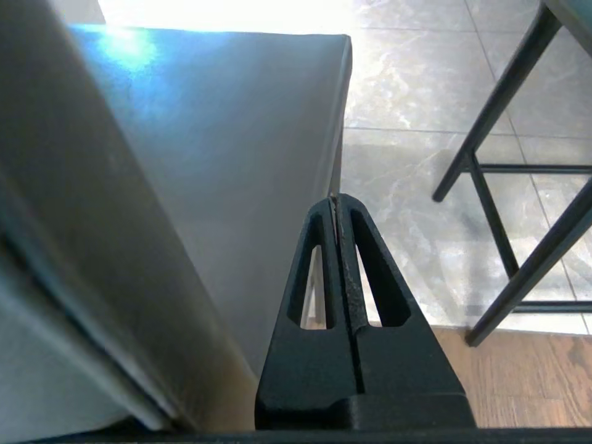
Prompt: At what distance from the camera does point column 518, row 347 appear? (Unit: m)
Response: Roughly 0.793 m from the viewpoint.

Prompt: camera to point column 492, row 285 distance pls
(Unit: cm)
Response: Its depth is about 87.7 cm.

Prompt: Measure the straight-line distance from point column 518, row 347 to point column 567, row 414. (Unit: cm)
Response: They're about 13.4 cm apart.

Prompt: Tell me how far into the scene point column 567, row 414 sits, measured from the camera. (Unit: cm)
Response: Point column 567, row 414 sits about 71.7 cm away.

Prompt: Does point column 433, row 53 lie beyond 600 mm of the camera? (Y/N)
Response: Y

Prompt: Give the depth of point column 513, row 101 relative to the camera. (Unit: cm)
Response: Approximately 127.1 cm.

